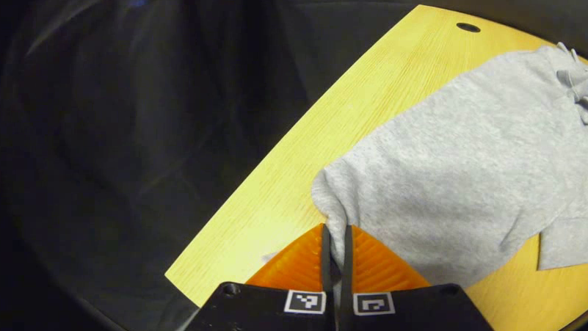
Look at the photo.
Prompt: Depth estimate for the yellow wooden bench seen at column 327, row 136, please. (in cm) Round it. Say it as you would aloud.
Response: Twenty-one centimetres.

Prompt: which of the grey garment seen at column 495, row 158 and the spot at pixel column 481, row 64 does the camera see from farther away
Response: The spot at pixel column 481, row 64.

Prompt: How much more remote from the camera is the spot at pixel column 219, row 221 than the spot at pixel column 426, row 186? (in cm) Round it. Say it as you would aloud.
Response: Three centimetres.

Prompt: How far are the grey garment seen at column 495, row 158 and the yellow wooden bench seen at column 327, row 136 from each other? (in cm) Round it. Say it as you would aloud.
Response: Sixteen centimetres.

Prompt: Let me know the depth of the spot at pixel column 341, row 188. (in cm) Round it. Say it as you would aloud.
Response: Sixteen centimetres.

Prompt: The spot at pixel column 191, row 20 and the spot at pixel column 392, row 22: how much farther off is the second one? (in cm) Round it. Say it as you would aloud.
Response: Seventeen centimetres.

Prompt: How much distance separates the camera from the spot at pixel column 421, row 8? (in cm) Round it. Say it as you would aloud.
Response: Thirty-eight centimetres.

